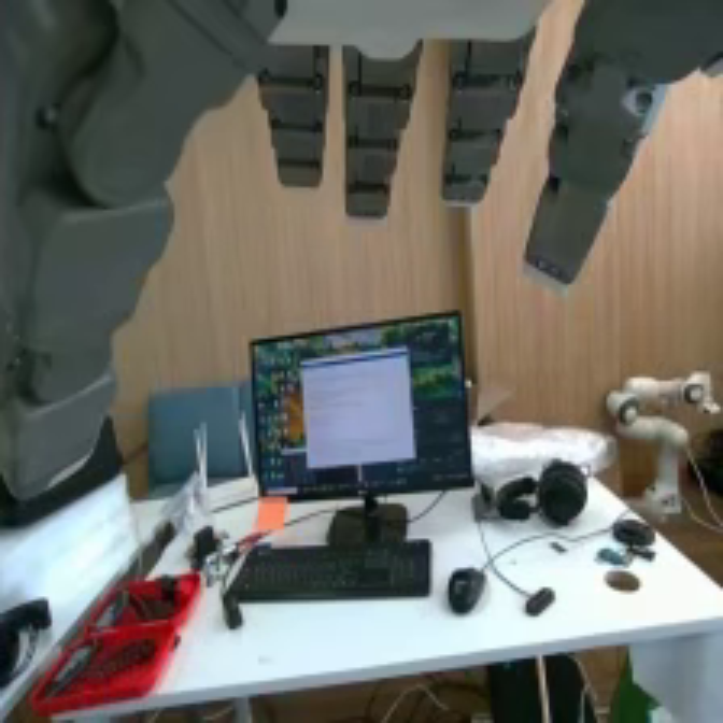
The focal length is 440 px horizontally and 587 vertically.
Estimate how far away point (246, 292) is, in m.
2.735
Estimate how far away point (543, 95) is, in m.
2.449
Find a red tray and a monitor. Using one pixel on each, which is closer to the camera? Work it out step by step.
Red tray: pixel (121, 643), depth ≈ 85.1 cm
Monitor: pixel (359, 408), depth ≈ 110.3 cm
Compare the depths: 85.1 < 110.3
Closer: red tray
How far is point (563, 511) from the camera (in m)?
1.019
